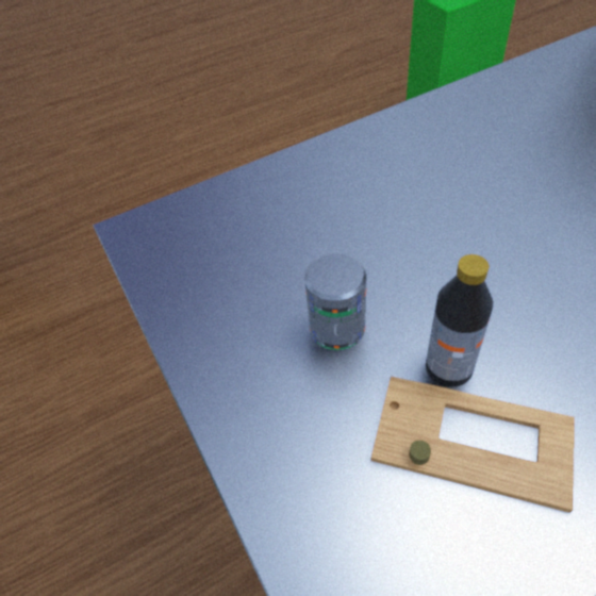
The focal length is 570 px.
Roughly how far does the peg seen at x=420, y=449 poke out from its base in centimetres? 1.4
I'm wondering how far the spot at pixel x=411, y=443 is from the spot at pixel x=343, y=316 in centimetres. 16.4
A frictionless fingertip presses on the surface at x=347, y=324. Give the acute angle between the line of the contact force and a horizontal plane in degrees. 0
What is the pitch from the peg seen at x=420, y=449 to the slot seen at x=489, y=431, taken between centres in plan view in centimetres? 8.6
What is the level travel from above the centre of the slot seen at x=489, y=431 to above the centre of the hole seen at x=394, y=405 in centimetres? 10.9
